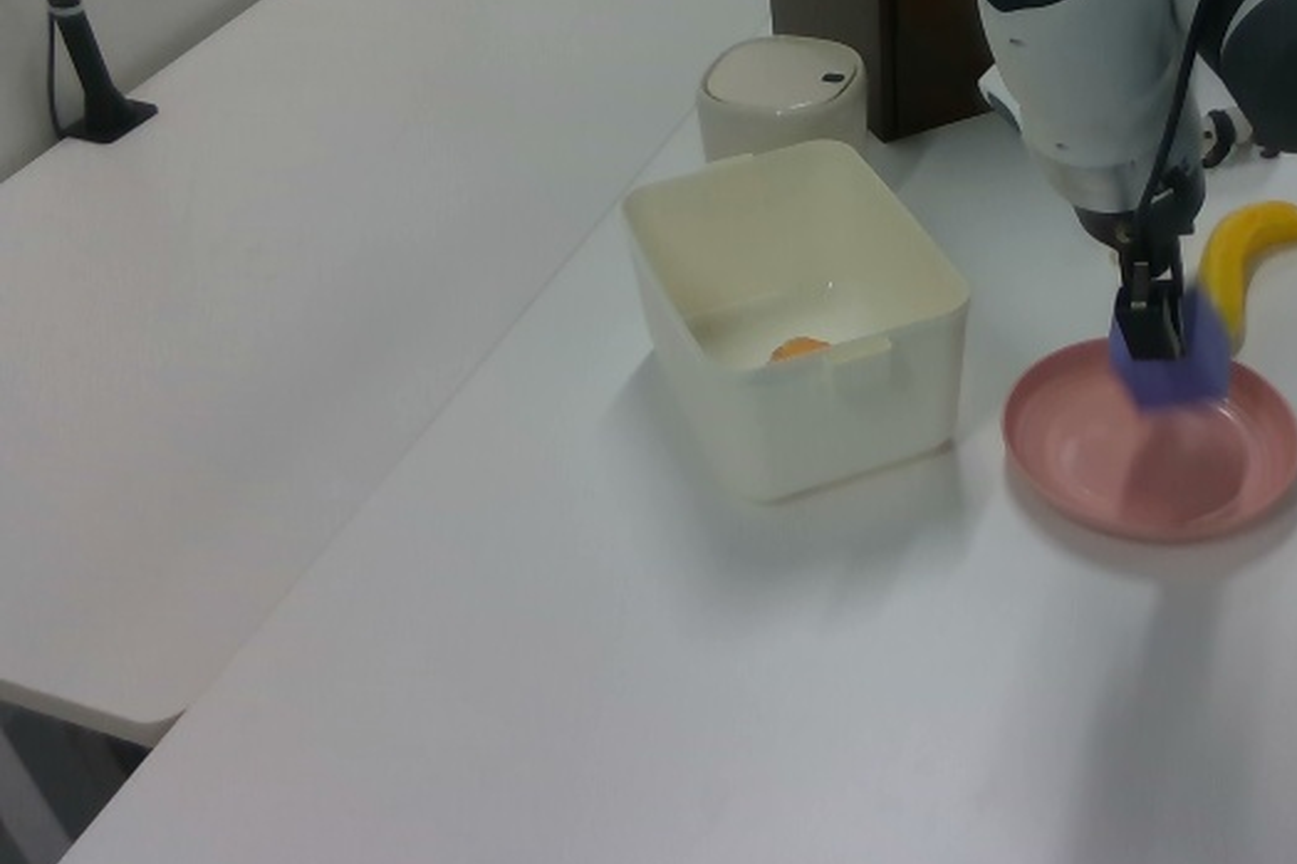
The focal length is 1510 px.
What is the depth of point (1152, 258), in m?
0.850
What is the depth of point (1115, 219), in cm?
82.0
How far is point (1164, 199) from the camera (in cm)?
80.5
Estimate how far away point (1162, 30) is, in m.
0.703
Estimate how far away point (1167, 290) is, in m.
0.883
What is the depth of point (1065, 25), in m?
0.671
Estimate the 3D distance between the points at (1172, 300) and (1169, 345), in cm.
3.0
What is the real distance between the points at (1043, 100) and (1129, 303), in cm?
17.9
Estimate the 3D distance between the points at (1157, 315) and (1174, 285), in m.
0.044
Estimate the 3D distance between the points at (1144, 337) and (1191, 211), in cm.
8.2
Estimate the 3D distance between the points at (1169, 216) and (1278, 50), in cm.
18.1
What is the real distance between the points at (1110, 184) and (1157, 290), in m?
0.137
